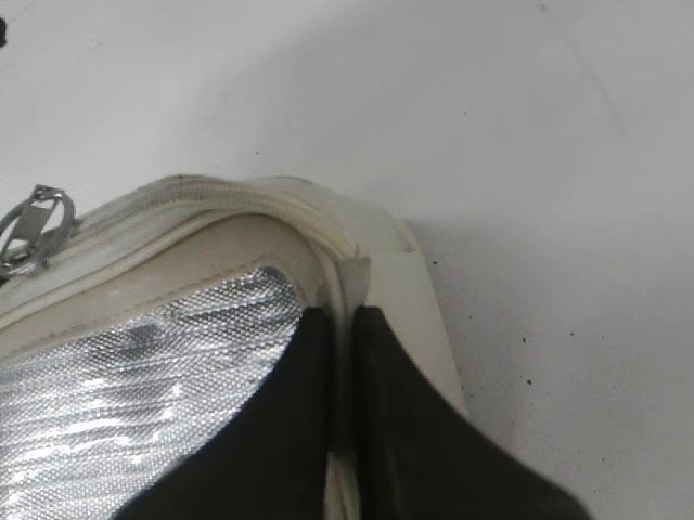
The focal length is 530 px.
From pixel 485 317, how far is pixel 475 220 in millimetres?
47

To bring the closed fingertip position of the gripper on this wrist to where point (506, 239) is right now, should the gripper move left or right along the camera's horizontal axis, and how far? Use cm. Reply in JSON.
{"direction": "right", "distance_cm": 7.7}

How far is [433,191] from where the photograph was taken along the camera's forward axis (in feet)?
0.869

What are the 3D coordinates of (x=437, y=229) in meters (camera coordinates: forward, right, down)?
(0.262, 0.043, -0.005)

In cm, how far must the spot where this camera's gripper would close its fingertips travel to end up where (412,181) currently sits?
16.0

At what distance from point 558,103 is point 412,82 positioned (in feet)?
0.235

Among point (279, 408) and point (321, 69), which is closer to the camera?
point (279, 408)

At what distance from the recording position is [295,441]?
71 mm

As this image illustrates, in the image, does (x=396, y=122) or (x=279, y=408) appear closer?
(x=279, y=408)

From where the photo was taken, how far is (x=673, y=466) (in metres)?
0.233

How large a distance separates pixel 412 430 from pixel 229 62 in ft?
0.860

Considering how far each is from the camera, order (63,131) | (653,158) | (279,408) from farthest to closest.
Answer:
(63,131) → (653,158) → (279,408)

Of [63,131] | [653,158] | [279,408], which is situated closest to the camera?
[279,408]

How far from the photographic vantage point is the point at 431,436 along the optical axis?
7.2 cm

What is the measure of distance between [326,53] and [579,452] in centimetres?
22.9

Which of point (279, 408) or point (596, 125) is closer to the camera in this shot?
point (279, 408)

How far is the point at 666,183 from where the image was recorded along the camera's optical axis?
245 millimetres

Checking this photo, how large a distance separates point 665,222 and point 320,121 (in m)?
0.171

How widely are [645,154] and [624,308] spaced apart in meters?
0.072

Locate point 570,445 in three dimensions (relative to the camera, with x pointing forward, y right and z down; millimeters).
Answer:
(241, 100, 93)

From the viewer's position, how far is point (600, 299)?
9.64 inches

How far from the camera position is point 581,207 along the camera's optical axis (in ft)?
0.821

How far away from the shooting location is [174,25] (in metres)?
0.300

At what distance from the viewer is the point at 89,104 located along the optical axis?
30.6 centimetres

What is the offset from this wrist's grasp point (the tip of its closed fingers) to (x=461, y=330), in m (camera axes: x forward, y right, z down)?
(0.134, 0.055, 0.018)

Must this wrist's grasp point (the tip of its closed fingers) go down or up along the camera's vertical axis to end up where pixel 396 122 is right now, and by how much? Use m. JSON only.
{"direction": "up", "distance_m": 0.085}

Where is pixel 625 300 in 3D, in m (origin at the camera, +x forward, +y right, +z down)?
(0.243, 0.125, 0.027)
